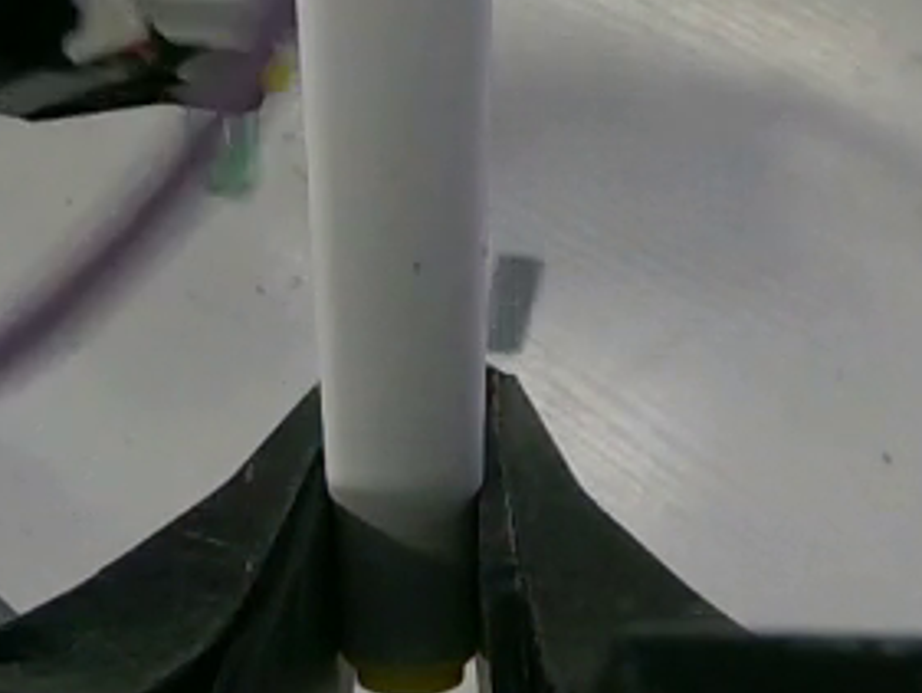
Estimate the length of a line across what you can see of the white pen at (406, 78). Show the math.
Physical size ≈ 1.3 cm
Endpoints: (300, 78), (487, 78)
Size in pixels = 487 - 300 = 187 px
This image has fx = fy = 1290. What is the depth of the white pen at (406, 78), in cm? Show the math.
Distance = focal length · physical size / size in pixels = 1290 · 1.3 / 187 = 9.0 cm
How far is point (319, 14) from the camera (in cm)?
8.8
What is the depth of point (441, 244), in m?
0.097
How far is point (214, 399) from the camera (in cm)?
47.6
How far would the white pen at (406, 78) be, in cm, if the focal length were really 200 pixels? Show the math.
Distance = focal length · physical size / size in pixels = 200 · 1.3 / 187 = 1.4 cm
